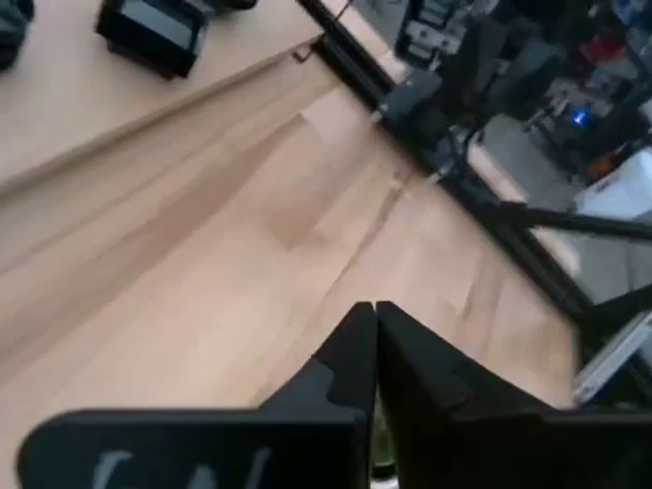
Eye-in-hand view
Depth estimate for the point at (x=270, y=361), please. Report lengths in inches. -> 12.5 in
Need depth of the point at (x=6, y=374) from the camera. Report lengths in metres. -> 0.227 m
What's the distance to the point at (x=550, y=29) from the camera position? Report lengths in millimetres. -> 333 mm
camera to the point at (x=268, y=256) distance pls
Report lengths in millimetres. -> 361 mm
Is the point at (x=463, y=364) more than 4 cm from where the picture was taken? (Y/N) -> Y
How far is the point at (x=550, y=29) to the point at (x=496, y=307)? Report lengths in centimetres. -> 30.9 cm
